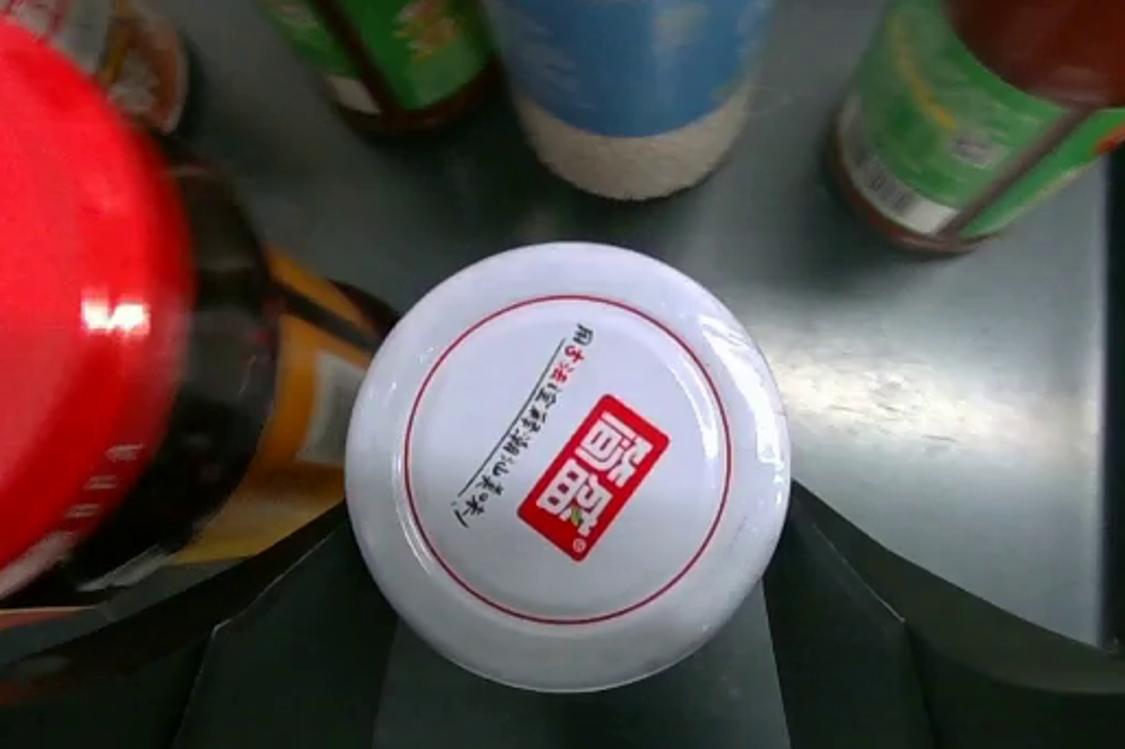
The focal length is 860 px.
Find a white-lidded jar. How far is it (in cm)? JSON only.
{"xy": [570, 447], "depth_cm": 11.3}
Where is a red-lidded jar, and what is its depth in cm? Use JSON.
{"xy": [132, 382], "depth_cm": 9.0}
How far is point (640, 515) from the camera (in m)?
0.11
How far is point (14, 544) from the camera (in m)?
0.09
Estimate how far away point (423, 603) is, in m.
0.11
